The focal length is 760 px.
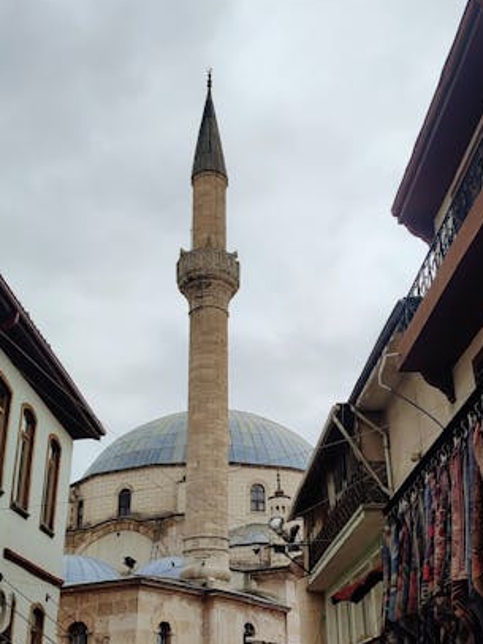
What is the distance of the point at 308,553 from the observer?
18818mm

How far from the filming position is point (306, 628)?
62.7 ft

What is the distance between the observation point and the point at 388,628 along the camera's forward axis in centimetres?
568

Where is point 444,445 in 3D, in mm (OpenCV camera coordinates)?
(1348, 822, 4985)

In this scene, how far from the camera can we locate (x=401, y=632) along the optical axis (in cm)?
553

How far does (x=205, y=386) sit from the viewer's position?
2759cm

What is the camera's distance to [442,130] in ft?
30.2

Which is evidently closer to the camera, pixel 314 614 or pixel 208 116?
pixel 314 614

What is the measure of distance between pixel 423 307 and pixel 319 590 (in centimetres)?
1216

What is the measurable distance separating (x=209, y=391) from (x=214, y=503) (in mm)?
4029

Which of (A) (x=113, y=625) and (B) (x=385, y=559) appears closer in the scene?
(B) (x=385, y=559)

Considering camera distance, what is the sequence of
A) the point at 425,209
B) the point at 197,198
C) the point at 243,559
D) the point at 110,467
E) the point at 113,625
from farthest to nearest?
the point at 110,467, the point at 243,559, the point at 197,198, the point at 113,625, the point at 425,209

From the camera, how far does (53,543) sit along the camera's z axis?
46.2 ft

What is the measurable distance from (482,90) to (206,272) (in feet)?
68.2

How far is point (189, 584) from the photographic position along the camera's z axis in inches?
1036

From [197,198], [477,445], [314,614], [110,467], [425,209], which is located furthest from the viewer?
[110,467]

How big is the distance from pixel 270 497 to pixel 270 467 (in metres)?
2.50

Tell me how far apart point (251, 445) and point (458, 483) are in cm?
4165

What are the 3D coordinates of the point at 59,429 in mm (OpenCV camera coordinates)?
(-3564, 2120, 14954)

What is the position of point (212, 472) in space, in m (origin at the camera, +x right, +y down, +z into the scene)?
(-1.03, 5.41, 27.08)

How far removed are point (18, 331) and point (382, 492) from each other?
613cm

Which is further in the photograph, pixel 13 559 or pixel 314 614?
pixel 314 614

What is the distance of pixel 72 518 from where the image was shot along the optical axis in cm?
4281
